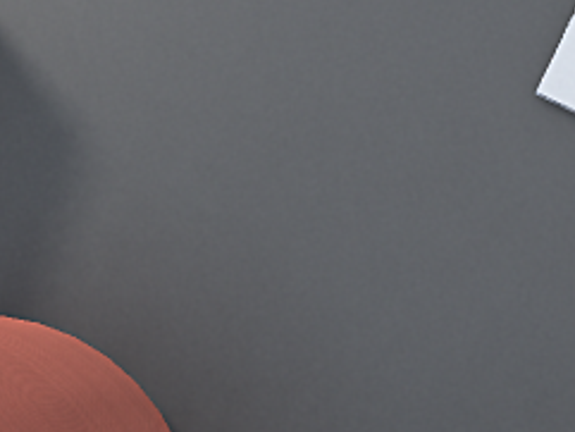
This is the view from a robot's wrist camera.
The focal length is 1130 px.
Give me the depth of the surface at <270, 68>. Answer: 20.3 cm
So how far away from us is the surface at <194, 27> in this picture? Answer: 20.5 cm
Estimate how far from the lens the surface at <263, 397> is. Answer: 19.7 cm
